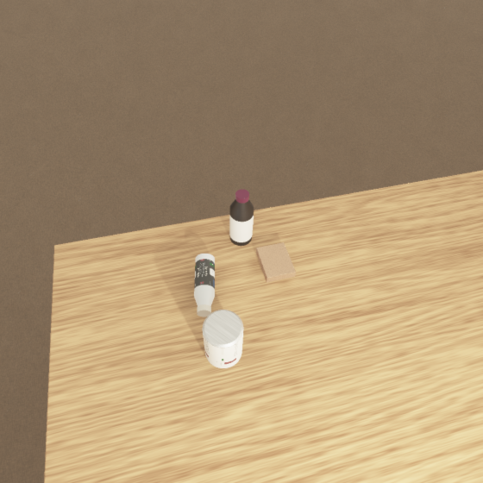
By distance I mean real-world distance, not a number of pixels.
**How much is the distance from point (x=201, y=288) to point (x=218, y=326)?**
14.2 cm

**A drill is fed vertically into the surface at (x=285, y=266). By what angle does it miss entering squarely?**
0°

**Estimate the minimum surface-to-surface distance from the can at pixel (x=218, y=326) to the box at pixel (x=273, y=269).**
14.9 cm

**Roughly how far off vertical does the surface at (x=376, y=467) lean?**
90°

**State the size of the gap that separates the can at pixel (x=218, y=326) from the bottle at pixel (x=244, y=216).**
23.0 cm

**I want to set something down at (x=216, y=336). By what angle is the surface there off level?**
0°

